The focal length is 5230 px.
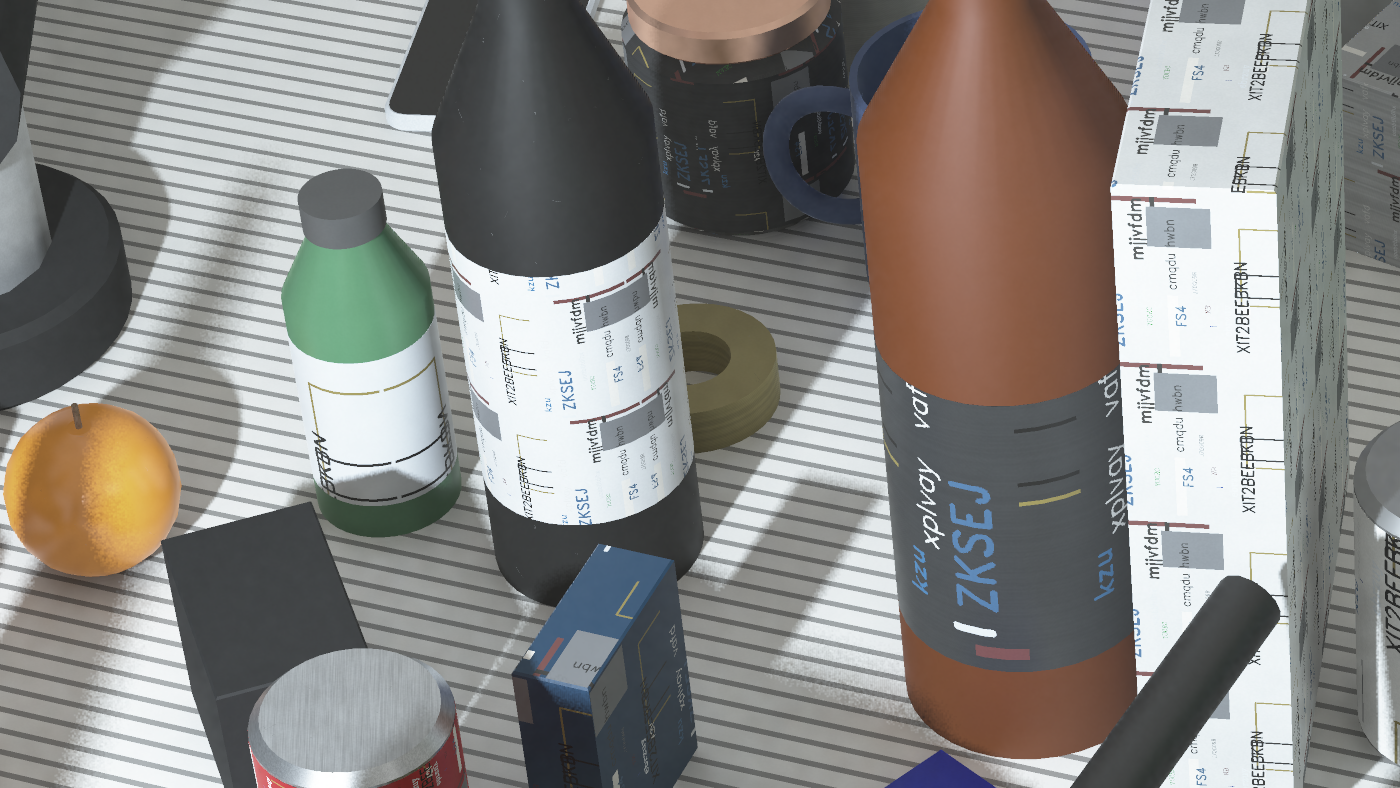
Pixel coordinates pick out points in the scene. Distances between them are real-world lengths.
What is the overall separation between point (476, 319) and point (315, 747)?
214mm

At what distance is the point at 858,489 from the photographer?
1.90 meters

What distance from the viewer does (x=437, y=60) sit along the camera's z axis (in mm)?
2122

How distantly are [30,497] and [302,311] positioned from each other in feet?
0.39

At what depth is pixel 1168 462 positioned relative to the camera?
1642mm

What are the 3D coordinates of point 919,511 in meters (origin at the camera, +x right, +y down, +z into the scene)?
(0.073, 0.039, 1.731)

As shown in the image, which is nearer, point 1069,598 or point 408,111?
point 1069,598

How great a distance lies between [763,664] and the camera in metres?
1.83

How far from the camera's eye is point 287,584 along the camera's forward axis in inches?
69.90

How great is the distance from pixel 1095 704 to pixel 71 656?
371 mm

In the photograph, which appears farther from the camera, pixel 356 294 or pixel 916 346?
pixel 356 294

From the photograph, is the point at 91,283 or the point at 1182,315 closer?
the point at 1182,315

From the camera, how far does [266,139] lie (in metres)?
2.10

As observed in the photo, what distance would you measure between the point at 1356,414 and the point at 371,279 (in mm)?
364

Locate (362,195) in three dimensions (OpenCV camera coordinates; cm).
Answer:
(-11.8, -7.0, 183.7)

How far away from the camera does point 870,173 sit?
5.437 ft

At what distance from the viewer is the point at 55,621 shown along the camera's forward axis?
1883mm

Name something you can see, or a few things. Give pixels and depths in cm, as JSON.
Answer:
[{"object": "box", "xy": [609, 680], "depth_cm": 171.3}]
